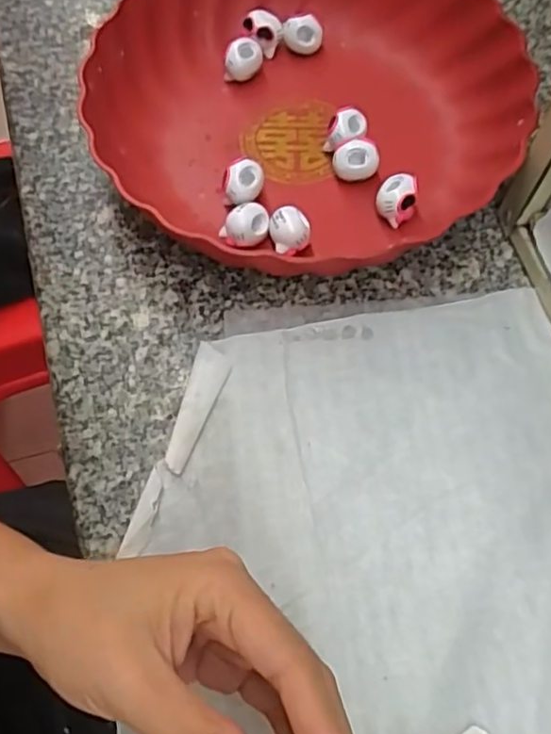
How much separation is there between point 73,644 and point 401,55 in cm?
40.1

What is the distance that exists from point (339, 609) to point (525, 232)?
22.4 cm

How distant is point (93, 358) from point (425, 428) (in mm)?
175

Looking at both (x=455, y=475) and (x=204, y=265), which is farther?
(x=204, y=265)

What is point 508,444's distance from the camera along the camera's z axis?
0.308m

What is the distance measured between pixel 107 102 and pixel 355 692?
0.340 m

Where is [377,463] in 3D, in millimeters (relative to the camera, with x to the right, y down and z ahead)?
(49, 47, 302)

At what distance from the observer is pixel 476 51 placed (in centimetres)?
39.6

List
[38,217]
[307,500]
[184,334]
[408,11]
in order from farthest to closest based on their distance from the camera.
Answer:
[408,11] > [38,217] > [184,334] > [307,500]

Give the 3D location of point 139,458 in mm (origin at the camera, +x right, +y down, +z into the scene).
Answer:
(-67, 45, 303)

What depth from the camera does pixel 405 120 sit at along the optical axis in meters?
0.430

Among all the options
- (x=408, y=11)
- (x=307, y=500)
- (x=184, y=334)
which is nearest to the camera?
(x=307, y=500)

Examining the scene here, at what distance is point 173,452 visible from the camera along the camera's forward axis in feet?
0.981

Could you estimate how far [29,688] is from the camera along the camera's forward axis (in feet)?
1.054

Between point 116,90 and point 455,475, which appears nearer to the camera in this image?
point 455,475

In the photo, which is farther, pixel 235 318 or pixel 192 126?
pixel 192 126

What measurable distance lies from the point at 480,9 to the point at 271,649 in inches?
14.92

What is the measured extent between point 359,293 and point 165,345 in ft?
0.361

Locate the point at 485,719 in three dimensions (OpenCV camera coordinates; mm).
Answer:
(86, 144, 249)

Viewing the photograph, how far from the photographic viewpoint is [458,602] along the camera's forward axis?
0.883 ft

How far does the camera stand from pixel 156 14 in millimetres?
403

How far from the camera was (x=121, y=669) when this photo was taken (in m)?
0.172

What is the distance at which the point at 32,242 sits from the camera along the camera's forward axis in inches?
14.37
